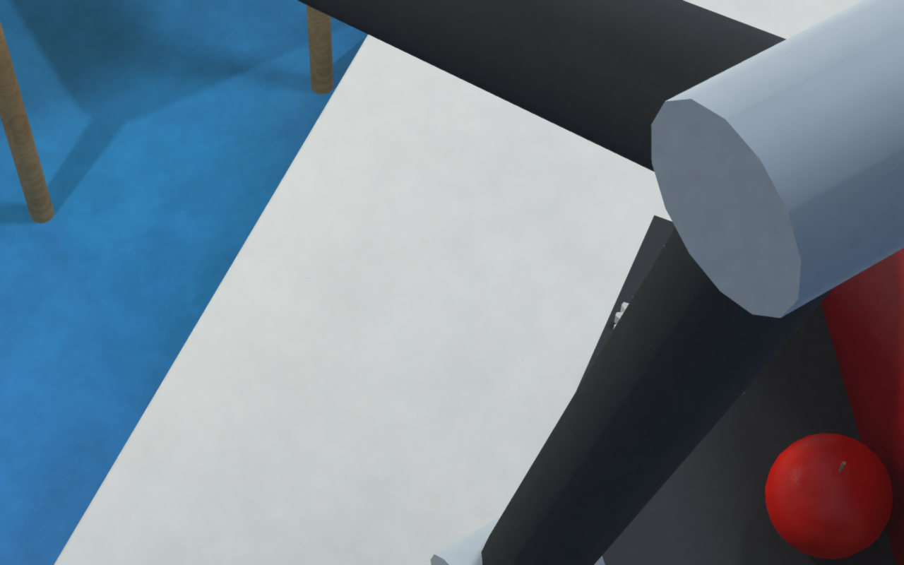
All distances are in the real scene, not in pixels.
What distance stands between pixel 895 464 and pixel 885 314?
0.095 meters

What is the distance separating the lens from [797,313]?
590mm

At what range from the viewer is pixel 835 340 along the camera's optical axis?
49.05 inches

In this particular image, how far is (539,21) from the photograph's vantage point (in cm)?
59.6

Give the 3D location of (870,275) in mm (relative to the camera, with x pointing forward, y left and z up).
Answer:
(1158, -265, 5)

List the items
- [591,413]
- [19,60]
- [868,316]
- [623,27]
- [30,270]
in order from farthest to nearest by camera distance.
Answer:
[19,60] → [30,270] → [868,316] → [591,413] → [623,27]

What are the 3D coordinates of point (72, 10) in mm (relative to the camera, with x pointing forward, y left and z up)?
(2329, 484, 347)

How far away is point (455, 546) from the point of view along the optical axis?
3.375ft

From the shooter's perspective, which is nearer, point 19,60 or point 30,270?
point 30,270

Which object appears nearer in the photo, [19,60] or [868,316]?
[868,316]

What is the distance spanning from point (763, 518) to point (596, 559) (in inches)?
11.43

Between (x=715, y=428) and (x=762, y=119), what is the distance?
73.2 cm

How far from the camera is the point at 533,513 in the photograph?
0.869m

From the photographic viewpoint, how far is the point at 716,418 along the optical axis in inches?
27.74

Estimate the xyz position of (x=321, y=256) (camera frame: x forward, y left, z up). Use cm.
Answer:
(127.9, 9.1, 1.8)

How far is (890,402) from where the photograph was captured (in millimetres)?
1144

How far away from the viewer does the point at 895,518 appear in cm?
116.0

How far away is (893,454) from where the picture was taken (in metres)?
1.151

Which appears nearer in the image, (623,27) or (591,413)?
(623,27)

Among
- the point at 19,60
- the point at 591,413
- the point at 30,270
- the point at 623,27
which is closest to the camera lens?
the point at 623,27

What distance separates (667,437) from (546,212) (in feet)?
1.991

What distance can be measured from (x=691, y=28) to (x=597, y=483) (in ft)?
0.895

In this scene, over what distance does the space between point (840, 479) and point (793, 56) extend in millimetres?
640
